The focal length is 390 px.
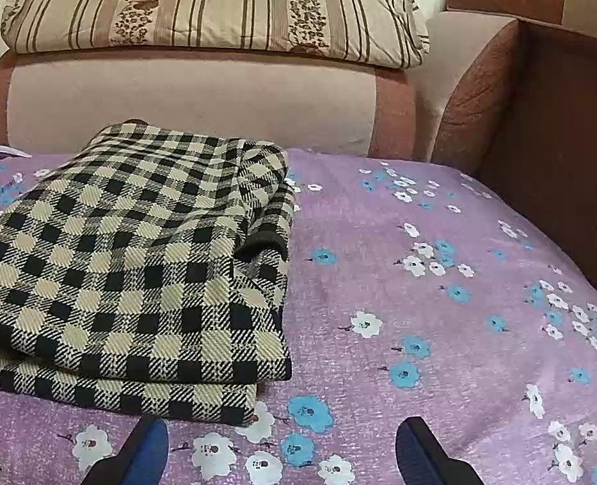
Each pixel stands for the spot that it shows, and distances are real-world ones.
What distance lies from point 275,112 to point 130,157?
36.5 centimetres

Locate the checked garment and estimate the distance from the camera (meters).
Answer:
(123, 273), 0.214 meters

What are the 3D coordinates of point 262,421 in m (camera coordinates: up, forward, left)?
(-0.093, 0.190, 0.019)

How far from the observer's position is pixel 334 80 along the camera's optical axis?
634 millimetres

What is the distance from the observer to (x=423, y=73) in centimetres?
71.4

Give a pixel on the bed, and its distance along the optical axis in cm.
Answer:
(479, 324), 29.1 cm

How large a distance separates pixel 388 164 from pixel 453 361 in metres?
0.462

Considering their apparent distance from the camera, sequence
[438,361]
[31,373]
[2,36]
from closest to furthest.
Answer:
[31,373]
[438,361]
[2,36]

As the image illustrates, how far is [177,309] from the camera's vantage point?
19.5 centimetres

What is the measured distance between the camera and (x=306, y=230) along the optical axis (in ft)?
1.243

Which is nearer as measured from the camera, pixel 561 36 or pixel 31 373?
pixel 31 373

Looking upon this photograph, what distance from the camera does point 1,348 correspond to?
0.177 meters

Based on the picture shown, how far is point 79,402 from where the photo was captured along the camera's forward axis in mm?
169

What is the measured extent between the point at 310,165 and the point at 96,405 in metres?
0.449

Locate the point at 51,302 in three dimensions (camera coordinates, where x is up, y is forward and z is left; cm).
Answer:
(-2.8, 18.5, 13.6)

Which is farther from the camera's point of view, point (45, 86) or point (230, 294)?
point (45, 86)

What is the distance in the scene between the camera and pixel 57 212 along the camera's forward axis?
0.231 metres

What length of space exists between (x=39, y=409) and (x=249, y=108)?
0.547 meters

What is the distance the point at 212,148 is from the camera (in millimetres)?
388
